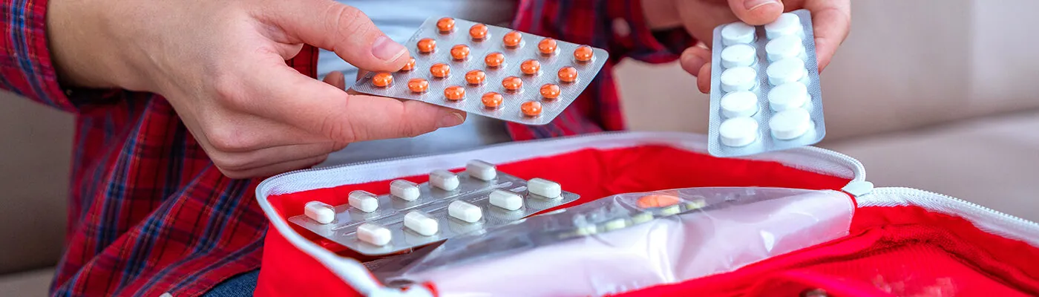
the depth at the blister pack of orange pill seen at (488, 70)? (in centimetres) Round it.

54cm.

distance from the blister pack of white capsule seen at (430, 210) to the blister pack of orange pill seen at (488, 70)? (in centimetres) Round it.

8cm.

What size is the blister pack of white capsule seen at (430, 210) along its longest edge? (in centimetres) Round it.

11cm.

How long is the blister pack of orange pill seen at (488, 70) at its longest point? (in centimetres) Round it.

10cm.

How far off is the blister pack of white capsule seen at (430, 210) from whoever took this picture? (in centimetres) Round it.

48cm.

